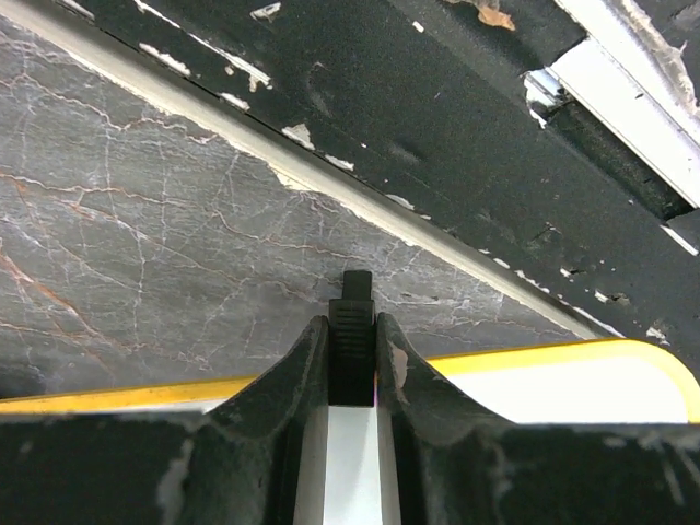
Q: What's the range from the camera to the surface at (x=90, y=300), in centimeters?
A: 15cm.
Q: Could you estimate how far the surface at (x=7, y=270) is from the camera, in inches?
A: 6in.
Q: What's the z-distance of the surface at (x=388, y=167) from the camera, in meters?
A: 0.12m.
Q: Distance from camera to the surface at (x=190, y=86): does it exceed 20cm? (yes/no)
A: No.
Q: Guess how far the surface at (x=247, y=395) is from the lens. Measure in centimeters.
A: 9cm.
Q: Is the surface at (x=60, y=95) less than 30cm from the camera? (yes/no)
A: Yes.
